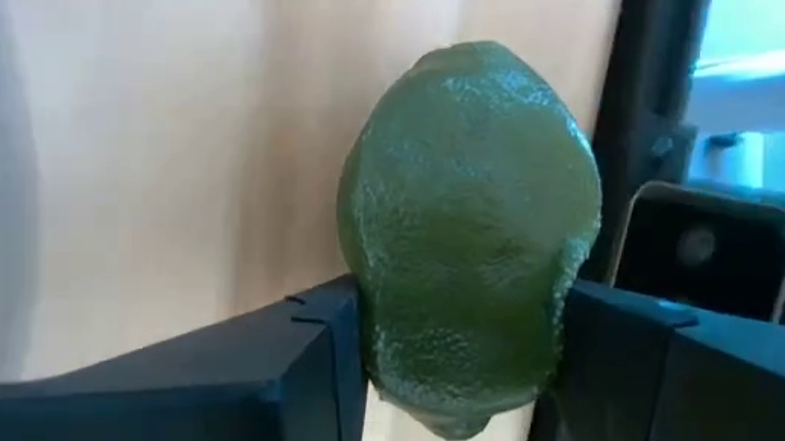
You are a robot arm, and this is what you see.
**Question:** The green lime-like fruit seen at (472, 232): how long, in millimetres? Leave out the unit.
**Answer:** 73

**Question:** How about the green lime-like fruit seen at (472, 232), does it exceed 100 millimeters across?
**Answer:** no

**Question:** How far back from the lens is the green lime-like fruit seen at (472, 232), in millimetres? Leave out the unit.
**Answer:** 87

